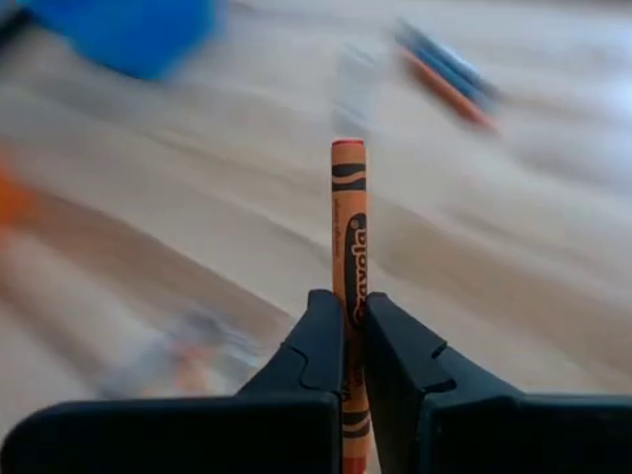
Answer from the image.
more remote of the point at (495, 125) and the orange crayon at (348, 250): the point at (495, 125)
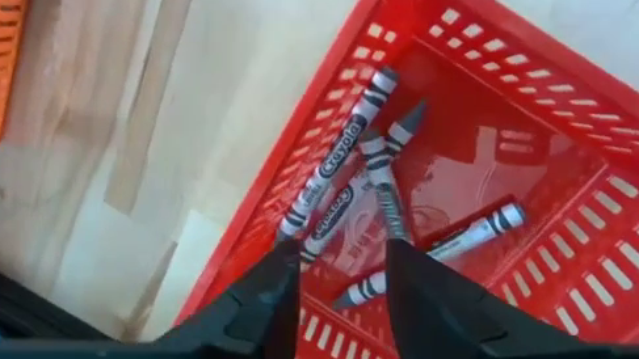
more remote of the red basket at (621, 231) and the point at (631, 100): the red basket at (621, 231)
